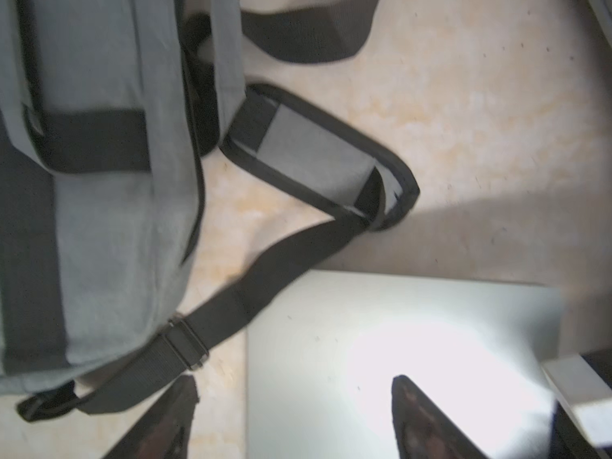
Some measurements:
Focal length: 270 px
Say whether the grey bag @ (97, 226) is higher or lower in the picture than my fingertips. Higher
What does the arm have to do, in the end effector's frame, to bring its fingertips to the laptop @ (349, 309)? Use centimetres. Right 5.5cm / down 6.9cm / forward 10.7cm
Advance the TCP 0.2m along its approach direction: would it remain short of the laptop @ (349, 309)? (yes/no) No
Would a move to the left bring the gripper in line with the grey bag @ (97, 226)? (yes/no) Yes
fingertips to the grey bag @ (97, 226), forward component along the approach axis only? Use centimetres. 7.9cm
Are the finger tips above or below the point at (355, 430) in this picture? Above
